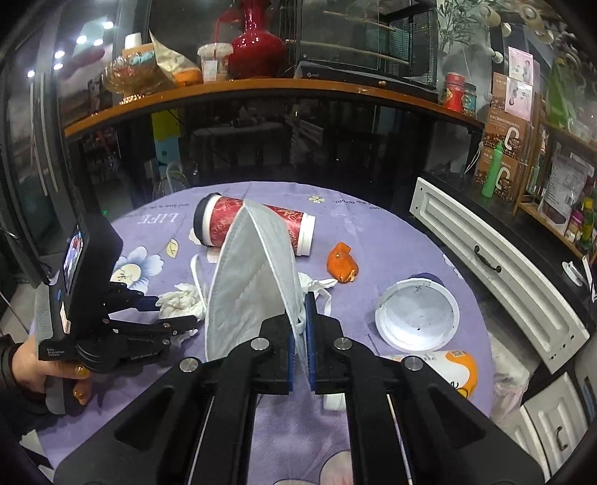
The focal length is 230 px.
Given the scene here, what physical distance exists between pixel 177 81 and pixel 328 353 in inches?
27.04

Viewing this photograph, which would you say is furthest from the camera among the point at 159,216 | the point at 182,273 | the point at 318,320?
the point at 159,216

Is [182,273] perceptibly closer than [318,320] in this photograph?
No

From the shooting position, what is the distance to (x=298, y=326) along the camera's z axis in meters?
0.09

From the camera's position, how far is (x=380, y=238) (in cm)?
40.1

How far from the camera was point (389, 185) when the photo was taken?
1421 millimetres

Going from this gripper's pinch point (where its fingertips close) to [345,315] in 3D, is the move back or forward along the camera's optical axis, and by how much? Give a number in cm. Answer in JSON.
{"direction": "forward", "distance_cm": 13.6}

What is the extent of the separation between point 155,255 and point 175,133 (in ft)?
3.70

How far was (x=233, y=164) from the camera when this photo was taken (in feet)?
4.49

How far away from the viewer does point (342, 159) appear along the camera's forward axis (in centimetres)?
150.3

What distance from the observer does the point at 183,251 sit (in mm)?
358

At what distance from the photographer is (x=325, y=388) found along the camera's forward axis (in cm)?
6.3

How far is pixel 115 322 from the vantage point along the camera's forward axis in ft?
0.46

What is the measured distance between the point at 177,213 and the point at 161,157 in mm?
905

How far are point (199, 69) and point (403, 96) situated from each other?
0.63 metres

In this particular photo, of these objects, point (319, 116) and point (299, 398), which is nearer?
point (299, 398)

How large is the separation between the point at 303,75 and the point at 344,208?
41.2 cm

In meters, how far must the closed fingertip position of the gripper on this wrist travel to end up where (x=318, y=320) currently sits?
0.04

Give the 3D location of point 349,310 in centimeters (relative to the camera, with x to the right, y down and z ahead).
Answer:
(6.3, 8.7, 27.1)

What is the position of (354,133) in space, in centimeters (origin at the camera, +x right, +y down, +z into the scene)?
(37.6, -72.7, 139.7)

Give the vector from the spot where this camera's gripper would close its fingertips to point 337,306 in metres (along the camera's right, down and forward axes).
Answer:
(0.047, 0.045, 0.148)

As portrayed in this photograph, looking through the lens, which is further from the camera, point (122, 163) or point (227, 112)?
point (227, 112)

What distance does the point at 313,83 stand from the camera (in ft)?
1.66

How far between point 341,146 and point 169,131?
1.12 meters

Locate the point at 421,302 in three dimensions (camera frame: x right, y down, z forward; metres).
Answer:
(0.131, 0.065, 0.214)

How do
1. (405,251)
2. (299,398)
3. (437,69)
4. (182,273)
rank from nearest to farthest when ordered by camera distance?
(299,398), (182,273), (405,251), (437,69)

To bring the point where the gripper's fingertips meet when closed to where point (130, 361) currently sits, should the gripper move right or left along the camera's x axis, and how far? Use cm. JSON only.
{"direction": "left", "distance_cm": 12.9}
